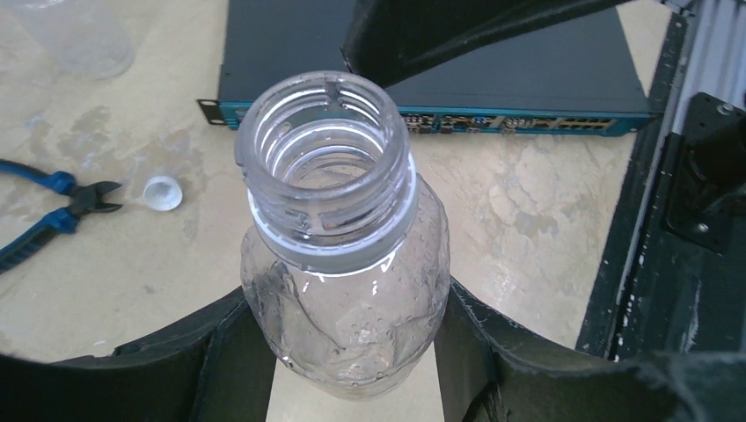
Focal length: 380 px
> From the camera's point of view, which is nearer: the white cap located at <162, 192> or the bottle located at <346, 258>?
bottle
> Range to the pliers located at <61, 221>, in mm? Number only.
318
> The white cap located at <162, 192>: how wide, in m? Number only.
0.035
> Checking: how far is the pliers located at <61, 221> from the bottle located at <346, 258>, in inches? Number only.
14.0
